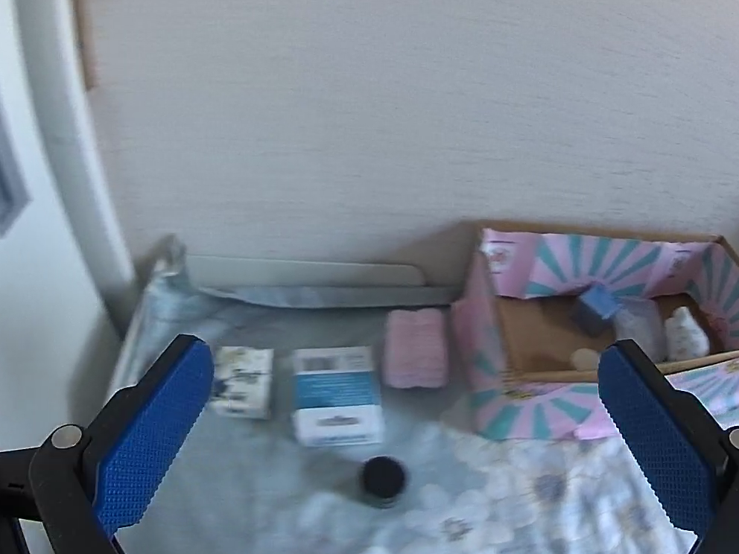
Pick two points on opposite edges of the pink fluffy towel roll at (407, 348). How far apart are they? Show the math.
Actual size ≈ 5.5 cm
Edge pixels: (384, 348), (446, 348)
Size in pixels = 446 − 384 = 62 px
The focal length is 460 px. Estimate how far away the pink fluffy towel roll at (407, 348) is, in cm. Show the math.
Distance from the camera = focal length × actual size / size in pixels = 460 × 5.5 / 62 = 40.8 cm
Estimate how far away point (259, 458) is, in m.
0.33
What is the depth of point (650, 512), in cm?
31.1
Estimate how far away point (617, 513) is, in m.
0.31
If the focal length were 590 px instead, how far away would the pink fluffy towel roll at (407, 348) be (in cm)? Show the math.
Distance from the camera = focal length × actual size / size in pixels = 590 × 5.5 / 62 = 52.3 cm
